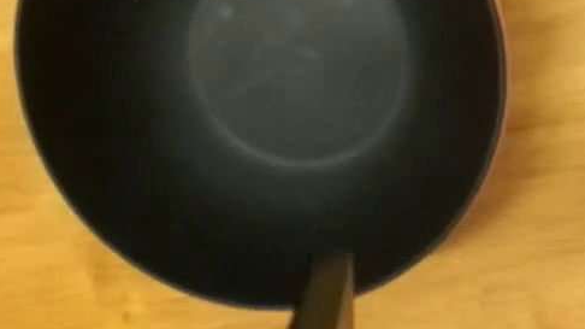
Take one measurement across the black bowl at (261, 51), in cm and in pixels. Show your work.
Real span ≈ 18.8 cm
Edge pixels: (24, 107), (496, 8)
Apparent span = √((496 − 24)² + (107 − 8)²) = 482 px
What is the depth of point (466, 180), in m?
0.330
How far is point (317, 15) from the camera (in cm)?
37.4
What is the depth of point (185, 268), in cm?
35.9
